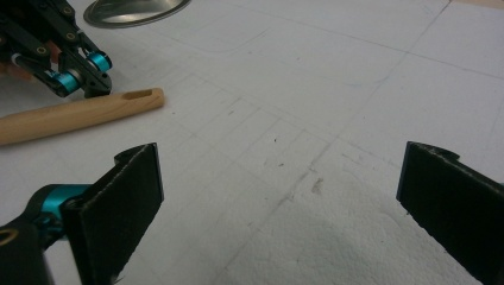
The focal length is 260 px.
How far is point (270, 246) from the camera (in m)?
0.124
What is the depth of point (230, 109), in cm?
19.1
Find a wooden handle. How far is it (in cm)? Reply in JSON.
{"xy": [33, 124], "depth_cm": 17.4}
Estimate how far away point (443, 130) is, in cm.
16.3
